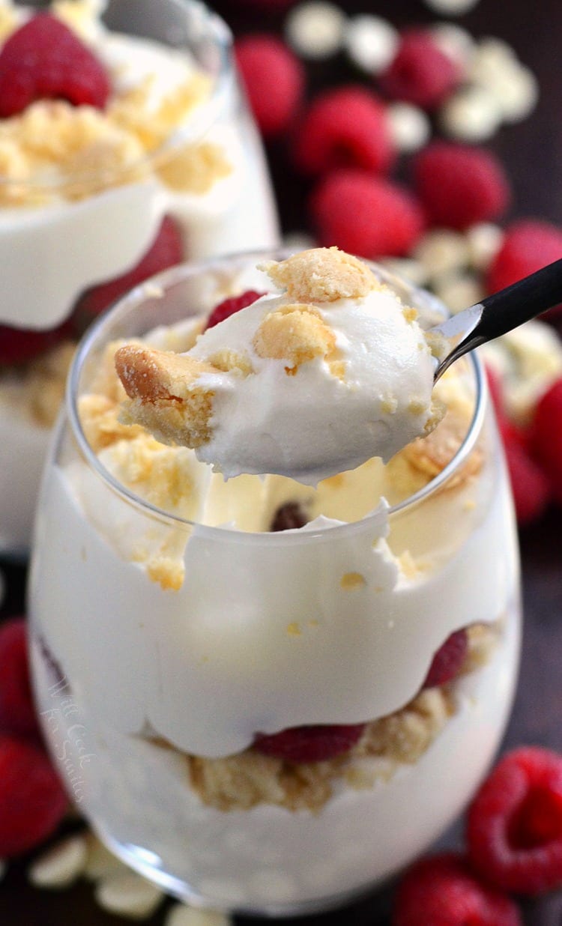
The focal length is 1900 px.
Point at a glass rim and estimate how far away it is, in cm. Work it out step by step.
Pixel: (237, 533)
Opposite edges: (70, 371), (467, 455)
Size in the image = sqrt((467 - 70)^2 + (455 - 371)^2) = 406 px
True size ≈ 6.5 cm
Distance from the camera = focal length * true size / size in the image = 1900 * 6.5 / 406 = 30.4 cm
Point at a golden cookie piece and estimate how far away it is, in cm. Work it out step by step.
Pixel: (322, 276)
Opposite edges: (259, 269), (378, 281)
Size in the image = sqrt((378 - 259)^2 + (281 - 269)^2) = 120 px
True size ≈ 1.8 cm
Distance from the camera = focal length * true size / size in the image = 1900 * 1.8 / 120 = 28.5 cm
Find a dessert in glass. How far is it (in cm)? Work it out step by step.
Pixel: (270, 587)
Opposite edges: (270, 258), (270, 911)
Size in the image = 911 - 258 = 653 px
True size ≈ 10.4 cm
Distance from the camera = focal length * true size / size in the image = 1900 * 10.4 / 653 = 30.3 cm
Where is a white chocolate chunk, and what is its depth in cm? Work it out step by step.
Pixel: (129, 895)
Opposite edges: (97, 889), (161, 901)
Size in the image = sqrt((161 - 97)^2 + (901 - 889)^2) = 65 px
True size ≈ 1.2 cm
Distance from the camera = focal length * true size / size in the image = 1900 * 1.2 / 65 = 35.1 cm
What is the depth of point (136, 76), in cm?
40.2
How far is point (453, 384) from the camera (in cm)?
31.6
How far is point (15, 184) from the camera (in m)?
0.366
